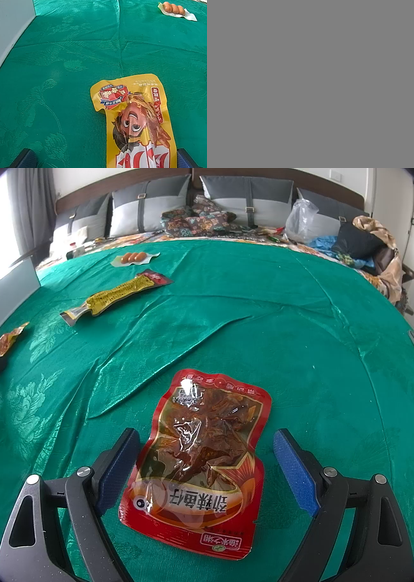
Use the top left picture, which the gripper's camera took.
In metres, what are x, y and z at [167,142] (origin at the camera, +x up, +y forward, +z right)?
(-0.040, 0.098, 0.045)

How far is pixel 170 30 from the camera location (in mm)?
239

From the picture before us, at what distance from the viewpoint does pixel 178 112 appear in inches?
5.23

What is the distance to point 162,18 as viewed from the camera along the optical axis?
0.894 feet

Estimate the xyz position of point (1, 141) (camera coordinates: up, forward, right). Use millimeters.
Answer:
(-48, 114, -91)

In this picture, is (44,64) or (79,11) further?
(79,11)

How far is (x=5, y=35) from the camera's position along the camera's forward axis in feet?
0.627

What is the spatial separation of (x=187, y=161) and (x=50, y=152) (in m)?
0.099

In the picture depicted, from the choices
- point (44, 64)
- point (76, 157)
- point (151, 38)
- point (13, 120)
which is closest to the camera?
point (76, 157)

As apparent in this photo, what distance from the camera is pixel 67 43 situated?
0.208 metres

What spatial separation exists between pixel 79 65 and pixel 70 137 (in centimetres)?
8.5

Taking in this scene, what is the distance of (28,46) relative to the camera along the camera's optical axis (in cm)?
21.0

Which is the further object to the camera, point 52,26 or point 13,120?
point 52,26

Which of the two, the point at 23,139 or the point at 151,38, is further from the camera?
the point at 151,38

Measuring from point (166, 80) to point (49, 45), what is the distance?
0.157 metres

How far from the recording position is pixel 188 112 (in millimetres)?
133

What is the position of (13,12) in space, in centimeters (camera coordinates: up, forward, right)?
(11.7, 20.3, -13.9)

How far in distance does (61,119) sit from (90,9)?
0.246 m

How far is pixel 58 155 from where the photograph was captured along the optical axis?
10.8cm

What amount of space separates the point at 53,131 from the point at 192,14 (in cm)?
37.0

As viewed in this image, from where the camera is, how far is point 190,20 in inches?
11.16

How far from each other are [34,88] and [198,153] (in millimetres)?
165

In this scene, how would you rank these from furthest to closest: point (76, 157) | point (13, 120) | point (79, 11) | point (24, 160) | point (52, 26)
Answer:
point (79, 11) > point (52, 26) > point (13, 120) > point (76, 157) > point (24, 160)
